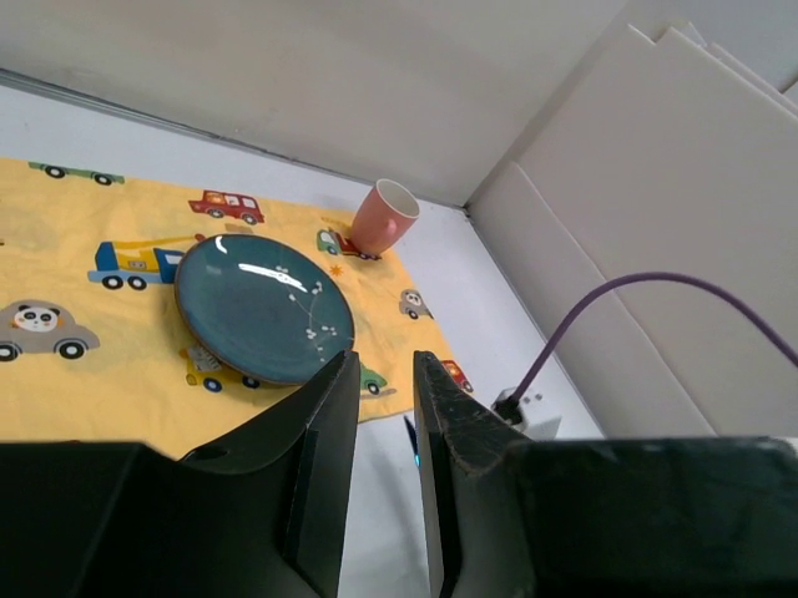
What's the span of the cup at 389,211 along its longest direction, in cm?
about 11.6 centimetres

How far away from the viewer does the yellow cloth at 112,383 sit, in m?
about 0.421 metres

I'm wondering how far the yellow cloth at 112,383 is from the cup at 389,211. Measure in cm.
about 41.9 centimetres

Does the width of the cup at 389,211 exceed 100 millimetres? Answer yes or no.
no

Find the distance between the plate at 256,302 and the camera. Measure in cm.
about 56.6 centimetres

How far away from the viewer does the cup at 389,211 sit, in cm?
about 70.3 centimetres

